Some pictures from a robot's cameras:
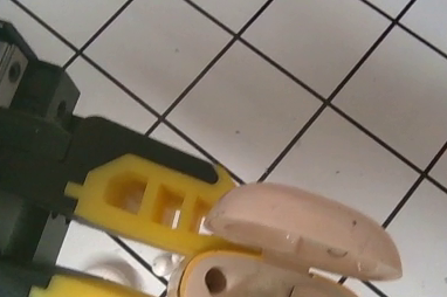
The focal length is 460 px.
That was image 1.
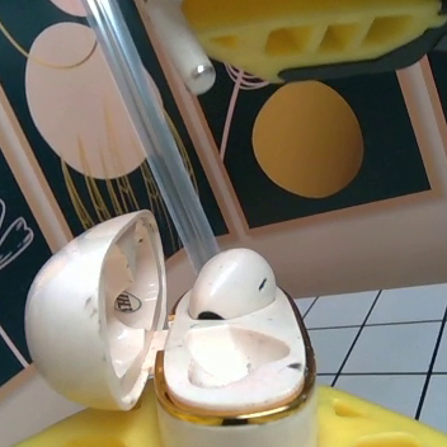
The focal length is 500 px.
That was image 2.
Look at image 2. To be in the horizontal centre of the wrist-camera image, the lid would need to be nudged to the right.
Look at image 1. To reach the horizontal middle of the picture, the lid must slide left.
